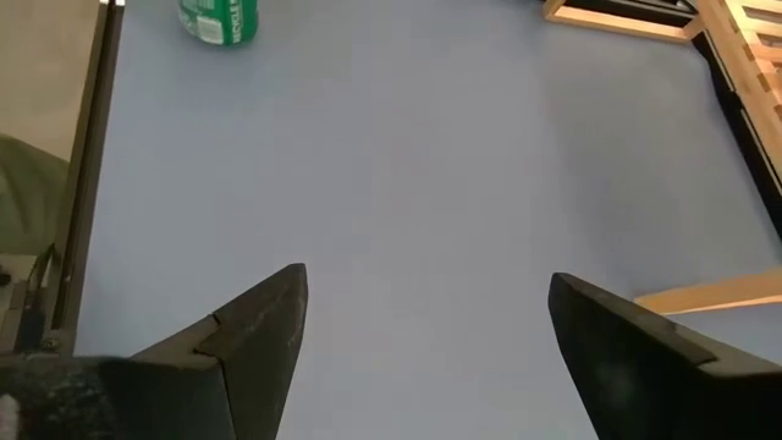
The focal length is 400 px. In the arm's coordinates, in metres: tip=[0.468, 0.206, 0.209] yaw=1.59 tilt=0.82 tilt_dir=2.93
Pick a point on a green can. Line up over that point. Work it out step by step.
Green can: at (221, 20)
Spot straight below the gripper: (340, 361)
Gap right in the image ~ -0.120 m
Gap up in the image ~ 0.252 m
Image right, in the arm's axes = (cos(yaw), sin(yaw)) = (cos(1.59), sin(1.59)) = (-0.019, 1.000)
Image up, in the arm's axes = (-sin(yaw), cos(yaw)) = (-1.000, -0.019)
Move = gap right * image right + gap up * image up = -0.120 * (-0.019, 1.000) + 0.252 * (-1.000, -0.019) = (-0.250, -0.125) m
New position = tip + move = (0.468, 0.206) + (-0.250, -0.125) = (0.218, 0.081) m
Distance to move = sqrt((-0.250)**2 + (-0.125)**2) = 0.280 m
Lined up before the move (within 0.02 m)? 0.280 >= 0.02, so no
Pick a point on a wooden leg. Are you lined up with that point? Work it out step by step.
Wooden leg: at (745, 291)
Spot straight below the gripper: (340, 361)
Gap right in the image ~ 0.291 m
Gap up in the image ~ 0.047 m
Image right, in the arm's axes = (cos(yaw), sin(yaw)) = (cos(1.59), sin(1.59)) = (-0.019, 1.000)
Image up, in the arm's axes = (-sin(yaw), cos(yaw)) = (-1.000, -0.019)
Move = gap right * image right + gap up * image up = 0.291 * (-0.019, 1.000) + 0.047 * (-1.000, -0.019) = (-0.053, 0.290) m
New position = tip + move = (0.468, 0.206) + (-0.053, 0.290) = (0.415, 0.496) m
Distance to move = sqrt((-0.053)**2 + 0.290**2) = 0.295 m
Lined up (within 0.02 m)? 0.295 >= 0.02, so no
